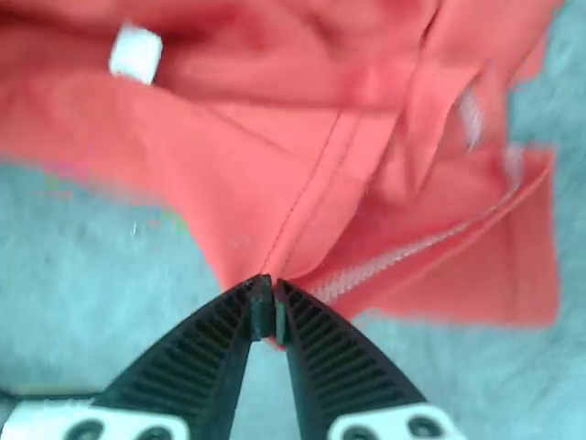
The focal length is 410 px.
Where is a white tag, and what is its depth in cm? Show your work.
Position in the image: (136, 50)
Edges: (129, 76), (143, 28)
Apparent span = sqrt((143 - 129)**2 + (76 - 28)**2) = 50 px
Actual span ~ 1.8 cm
Distance from the camera = focal length * actual span / apparent span = 410 * 1.8 / 50 = 14.8 cm
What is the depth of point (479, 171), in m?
0.18
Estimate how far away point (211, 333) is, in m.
0.10
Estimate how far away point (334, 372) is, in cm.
9.2
